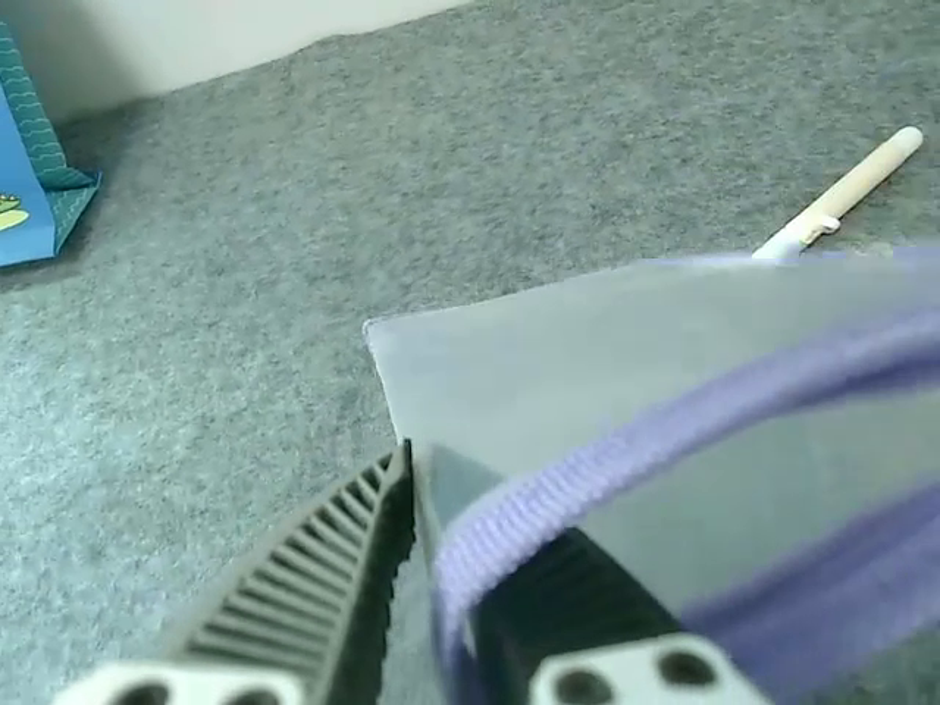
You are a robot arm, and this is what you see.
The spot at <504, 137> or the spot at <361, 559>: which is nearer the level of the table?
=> The spot at <504, 137>
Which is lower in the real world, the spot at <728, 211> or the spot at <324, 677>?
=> The spot at <728, 211>
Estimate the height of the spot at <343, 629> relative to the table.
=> ~6.2 inches
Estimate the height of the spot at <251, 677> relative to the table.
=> ~6.6 inches
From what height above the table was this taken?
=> ~9.4 inches
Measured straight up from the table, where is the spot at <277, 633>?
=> ~6.3 inches
